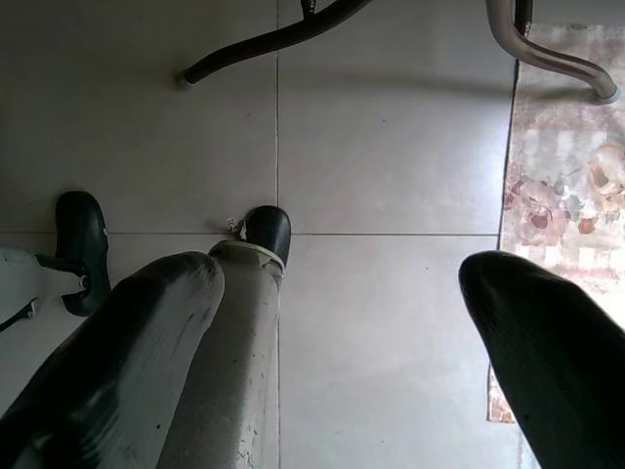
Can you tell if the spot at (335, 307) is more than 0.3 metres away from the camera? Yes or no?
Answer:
yes
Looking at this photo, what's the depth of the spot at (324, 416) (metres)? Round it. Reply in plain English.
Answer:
Somewhere near 0.67 metres.
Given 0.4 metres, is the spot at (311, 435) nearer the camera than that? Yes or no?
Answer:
no
